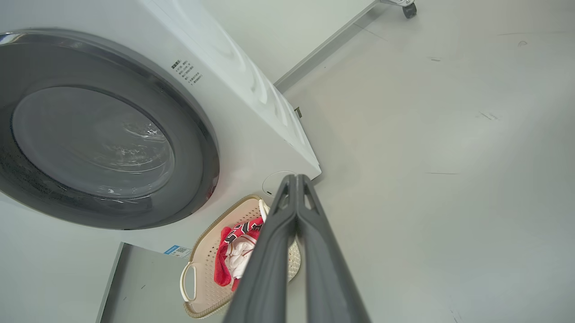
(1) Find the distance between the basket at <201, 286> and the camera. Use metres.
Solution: 0.57 m
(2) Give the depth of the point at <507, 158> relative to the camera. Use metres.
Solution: 0.38 m
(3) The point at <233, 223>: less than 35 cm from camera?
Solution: no
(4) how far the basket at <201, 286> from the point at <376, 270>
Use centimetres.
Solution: 43 cm
